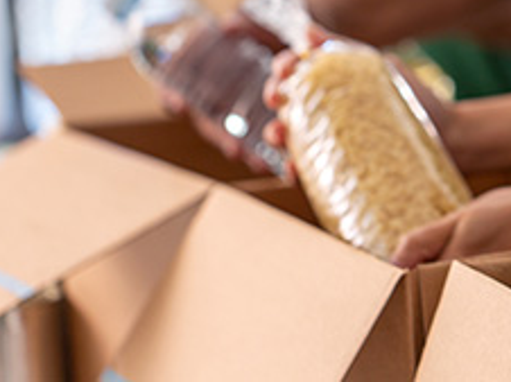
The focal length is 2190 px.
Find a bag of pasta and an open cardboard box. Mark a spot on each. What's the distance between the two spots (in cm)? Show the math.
Bag of pasta: at (360, 141), depth ~ 144.6 cm
Open cardboard box: at (272, 306), depth ~ 132.0 cm
Difference in the image plane ~ 10.7 cm
Depth difference = 144.6 - 132.0 = 12.6 cm
Straight-line distance = sqrt(difference in the image plane**2 + depth difference**2) = sqrt(10.7**2 + 12.6**2) = 16.5 cm
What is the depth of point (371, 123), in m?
1.46
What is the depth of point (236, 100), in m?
1.87
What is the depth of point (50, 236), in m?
1.53
